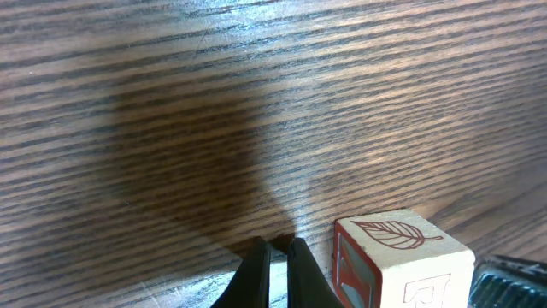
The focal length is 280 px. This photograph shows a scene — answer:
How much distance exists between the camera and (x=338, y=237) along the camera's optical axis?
98mm

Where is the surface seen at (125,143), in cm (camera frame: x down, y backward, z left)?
(-0.3, -7.6, 4.1)

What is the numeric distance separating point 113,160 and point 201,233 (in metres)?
0.034

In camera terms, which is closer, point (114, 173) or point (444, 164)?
point (114, 173)

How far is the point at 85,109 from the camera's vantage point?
72 mm

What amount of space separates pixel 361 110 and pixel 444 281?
0.182ft

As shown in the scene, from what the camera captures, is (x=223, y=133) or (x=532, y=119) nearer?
(x=223, y=133)

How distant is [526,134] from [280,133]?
0.334 feet

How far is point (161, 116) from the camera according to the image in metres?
0.077

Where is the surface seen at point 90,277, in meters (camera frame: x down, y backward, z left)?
(0.038, -0.084, 0.057)

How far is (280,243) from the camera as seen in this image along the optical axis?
0.097 meters

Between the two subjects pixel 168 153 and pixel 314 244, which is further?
pixel 314 244

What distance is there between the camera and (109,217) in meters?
0.081

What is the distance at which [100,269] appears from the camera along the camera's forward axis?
0.084 metres

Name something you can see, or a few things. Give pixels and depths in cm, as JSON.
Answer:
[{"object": "leaf block", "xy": [397, 256], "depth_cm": 7.9}]

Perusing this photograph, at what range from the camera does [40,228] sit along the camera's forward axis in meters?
0.077

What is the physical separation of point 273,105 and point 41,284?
0.285ft

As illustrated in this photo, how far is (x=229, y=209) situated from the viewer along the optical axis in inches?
3.50
